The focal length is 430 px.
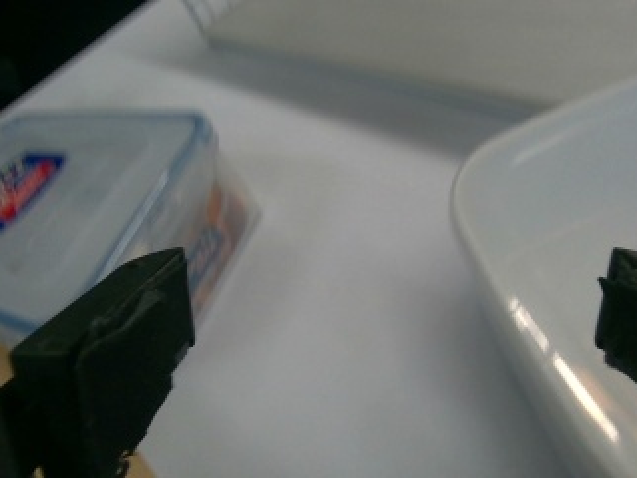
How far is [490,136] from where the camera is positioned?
0.227 m

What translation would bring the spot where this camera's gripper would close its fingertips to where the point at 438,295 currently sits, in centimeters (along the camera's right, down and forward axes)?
(3.5, 1.7, 7.6)

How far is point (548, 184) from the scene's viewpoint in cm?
19.6

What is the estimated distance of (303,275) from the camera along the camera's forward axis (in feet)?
0.730

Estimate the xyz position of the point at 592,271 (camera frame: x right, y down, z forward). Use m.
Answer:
(0.112, 0.013, 0.167)

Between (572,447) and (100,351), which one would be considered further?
(572,447)

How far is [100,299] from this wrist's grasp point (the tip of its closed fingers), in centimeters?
6.6

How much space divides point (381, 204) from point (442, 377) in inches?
3.84

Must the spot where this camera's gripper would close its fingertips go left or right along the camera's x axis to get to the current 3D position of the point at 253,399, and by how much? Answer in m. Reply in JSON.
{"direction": "left", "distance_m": 0.047}

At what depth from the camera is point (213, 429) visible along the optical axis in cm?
19.5

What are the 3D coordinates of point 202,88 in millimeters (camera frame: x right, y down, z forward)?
(-98, -128, 377)

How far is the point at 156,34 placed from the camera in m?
0.482

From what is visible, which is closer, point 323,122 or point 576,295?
point 576,295

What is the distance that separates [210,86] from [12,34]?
0.774m

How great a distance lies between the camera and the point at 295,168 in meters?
0.273

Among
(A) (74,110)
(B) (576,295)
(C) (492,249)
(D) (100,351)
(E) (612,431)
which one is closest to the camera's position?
(D) (100,351)

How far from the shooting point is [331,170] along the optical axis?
0.850 feet

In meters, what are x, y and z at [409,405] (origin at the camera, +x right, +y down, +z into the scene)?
(0.036, 0.065, 0.167)

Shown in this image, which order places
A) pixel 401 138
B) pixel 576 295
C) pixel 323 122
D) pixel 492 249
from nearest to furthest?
pixel 576 295
pixel 492 249
pixel 401 138
pixel 323 122

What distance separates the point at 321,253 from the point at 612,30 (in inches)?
7.67

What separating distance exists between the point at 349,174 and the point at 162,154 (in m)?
0.101

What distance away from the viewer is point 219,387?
20.5cm

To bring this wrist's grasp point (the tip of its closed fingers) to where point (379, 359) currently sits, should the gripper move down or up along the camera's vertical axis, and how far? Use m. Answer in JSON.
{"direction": "down", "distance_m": 0.043}

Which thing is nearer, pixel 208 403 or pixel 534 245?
pixel 534 245

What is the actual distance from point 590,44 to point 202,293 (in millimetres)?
241

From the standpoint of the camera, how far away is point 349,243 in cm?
22.3

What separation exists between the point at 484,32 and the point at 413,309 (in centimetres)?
18.0
